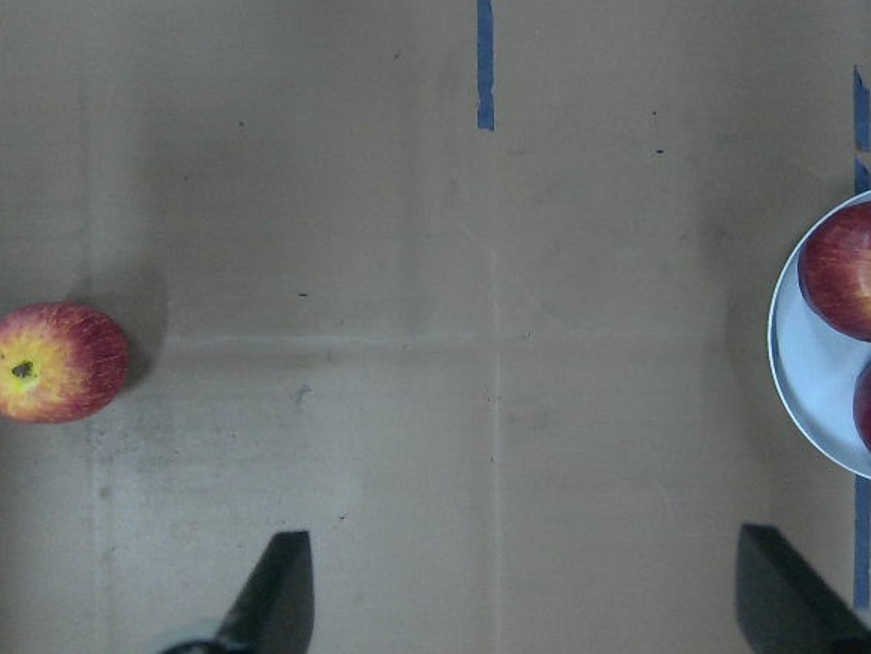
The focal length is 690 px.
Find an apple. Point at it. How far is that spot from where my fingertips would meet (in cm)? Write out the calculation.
Where the fingertips would meet: at (521, 549), depth ≈ 16.0 cm
Apple: at (56, 364), depth ≈ 38.2 cm
Forward = object depth - fingertip depth = 38.2 - 16.0 = 22.2 cm
Right of the fingertips ≈ -24.2 cm
Down from the fingertips ≈ -1.8 cm
Total distance = sqrt(forward^2 + right^2 + down^2) = sqrt(22.2^2 + (-24.2)^2 + (-1.8)^2) = 32.9 cm
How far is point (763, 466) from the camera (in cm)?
43.3
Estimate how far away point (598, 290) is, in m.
0.430
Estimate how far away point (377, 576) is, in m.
0.431
